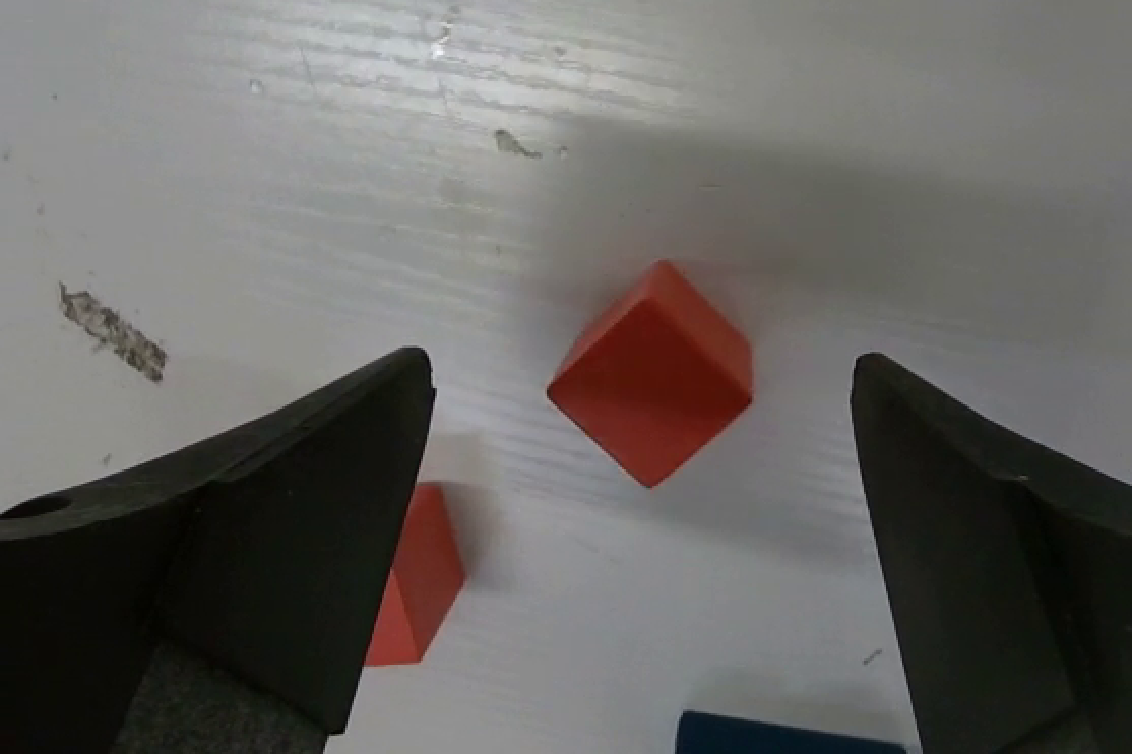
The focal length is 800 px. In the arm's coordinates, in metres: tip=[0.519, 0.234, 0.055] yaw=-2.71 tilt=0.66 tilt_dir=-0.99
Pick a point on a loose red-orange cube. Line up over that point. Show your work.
Loose red-orange cube: pixel (651, 370)
Going straight down, the gripper lands at: (639, 366)
Gap right in the image ≈ 0.003 m
Gap up in the image ≈ -0.001 m
Image right, in the arm's axes = (cos(yaw), sin(yaw)) = (cos(-2.71), sin(-2.71)) = (-0.908, -0.418)
Image up, in the arm's axes = (-sin(yaw), cos(yaw)) = (0.418, -0.908)
Move = gap right * image right + gap up * image up = 0.003 * (-0.908, -0.418) + (-0.001) * (0.418, -0.908) = (-0.003, 0.000) m
Target = tip + move = (0.519, 0.234) + (-0.003, 0.000) = (0.516, 0.234) m
Length of the move = sqrt((-0.003)^2 + 0.000^2) = 0.003 m
Lined up already (within 0.02 m)? 0.003 < 0.02, so yes
